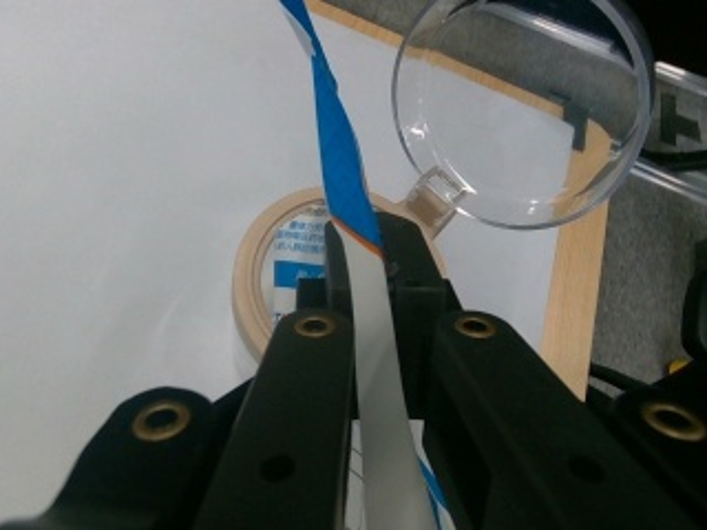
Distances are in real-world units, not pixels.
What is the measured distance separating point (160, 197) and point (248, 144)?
63mm

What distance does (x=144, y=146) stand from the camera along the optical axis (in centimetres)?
27.8

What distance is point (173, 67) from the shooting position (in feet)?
0.999

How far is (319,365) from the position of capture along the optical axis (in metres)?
0.069

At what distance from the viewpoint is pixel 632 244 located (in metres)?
1.202

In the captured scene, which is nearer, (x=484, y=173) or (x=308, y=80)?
(x=484, y=173)

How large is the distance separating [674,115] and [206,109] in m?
1.571

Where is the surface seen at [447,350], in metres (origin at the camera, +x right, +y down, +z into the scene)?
(0.014, 0.013, 0.074)

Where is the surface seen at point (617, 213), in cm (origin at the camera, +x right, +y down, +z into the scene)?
(66.5, -13.1, 122.8)

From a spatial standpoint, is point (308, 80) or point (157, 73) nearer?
point (157, 73)

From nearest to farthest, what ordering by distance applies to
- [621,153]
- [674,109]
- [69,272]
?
[621,153]
[69,272]
[674,109]

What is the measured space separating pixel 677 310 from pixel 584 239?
101.8 centimetres

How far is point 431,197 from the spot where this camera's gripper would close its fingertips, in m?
0.082

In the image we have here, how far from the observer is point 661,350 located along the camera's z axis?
110.4cm

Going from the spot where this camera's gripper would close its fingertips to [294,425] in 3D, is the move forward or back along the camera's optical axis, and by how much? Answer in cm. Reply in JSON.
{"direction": "back", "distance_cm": 5.5}

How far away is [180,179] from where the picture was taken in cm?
27.5

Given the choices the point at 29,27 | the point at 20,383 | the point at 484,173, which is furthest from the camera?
the point at 29,27

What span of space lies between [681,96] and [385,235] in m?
1.754

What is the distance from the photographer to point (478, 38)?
5.71 inches

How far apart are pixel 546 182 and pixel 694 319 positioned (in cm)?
29.0

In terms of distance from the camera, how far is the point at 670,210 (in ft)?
4.190

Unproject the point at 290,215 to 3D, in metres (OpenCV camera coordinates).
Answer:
(-0.023, -0.018, 0.177)

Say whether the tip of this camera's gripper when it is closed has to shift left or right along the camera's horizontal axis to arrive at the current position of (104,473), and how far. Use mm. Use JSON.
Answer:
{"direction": "left", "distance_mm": 33}

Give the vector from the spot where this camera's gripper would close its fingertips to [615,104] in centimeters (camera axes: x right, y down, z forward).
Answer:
(6.6, -4.6, 2.2)

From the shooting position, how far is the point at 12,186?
0.251 meters

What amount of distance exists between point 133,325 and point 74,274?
0.137 ft

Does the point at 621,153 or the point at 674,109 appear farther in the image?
the point at 674,109
